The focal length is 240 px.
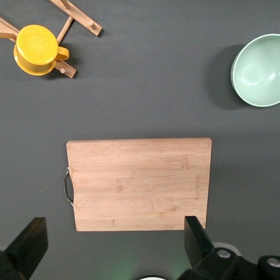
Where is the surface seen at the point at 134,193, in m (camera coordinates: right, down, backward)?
(-0.014, 0.130, -0.571)

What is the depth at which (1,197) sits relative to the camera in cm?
57.7

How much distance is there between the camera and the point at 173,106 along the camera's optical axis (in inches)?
20.77

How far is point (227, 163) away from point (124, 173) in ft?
0.815

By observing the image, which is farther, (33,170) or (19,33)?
(33,170)

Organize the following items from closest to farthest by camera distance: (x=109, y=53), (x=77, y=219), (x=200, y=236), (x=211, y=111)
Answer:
(x=200, y=236)
(x=109, y=53)
(x=211, y=111)
(x=77, y=219)

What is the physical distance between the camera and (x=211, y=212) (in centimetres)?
60.2

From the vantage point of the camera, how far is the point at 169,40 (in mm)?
491

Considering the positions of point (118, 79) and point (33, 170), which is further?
point (33, 170)

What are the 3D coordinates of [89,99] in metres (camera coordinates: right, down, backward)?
(-0.111, -0.090, -0.519)

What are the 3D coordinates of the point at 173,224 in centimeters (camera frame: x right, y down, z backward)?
(8.4, 21.4, -59.7)

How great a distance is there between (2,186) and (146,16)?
1.707 feet

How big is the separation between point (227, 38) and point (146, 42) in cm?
16.8

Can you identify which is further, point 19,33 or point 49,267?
point 49,267

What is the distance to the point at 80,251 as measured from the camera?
626 mm

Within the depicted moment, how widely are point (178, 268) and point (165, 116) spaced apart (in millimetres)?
427

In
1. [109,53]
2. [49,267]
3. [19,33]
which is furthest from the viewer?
[49,267]

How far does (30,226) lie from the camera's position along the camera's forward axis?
0.132 meters

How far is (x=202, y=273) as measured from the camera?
0.286 ft

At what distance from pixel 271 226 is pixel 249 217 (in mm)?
67

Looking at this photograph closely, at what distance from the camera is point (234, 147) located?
557 mm

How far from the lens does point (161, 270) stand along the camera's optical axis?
649mm

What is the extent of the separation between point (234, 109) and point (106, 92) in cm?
28.8
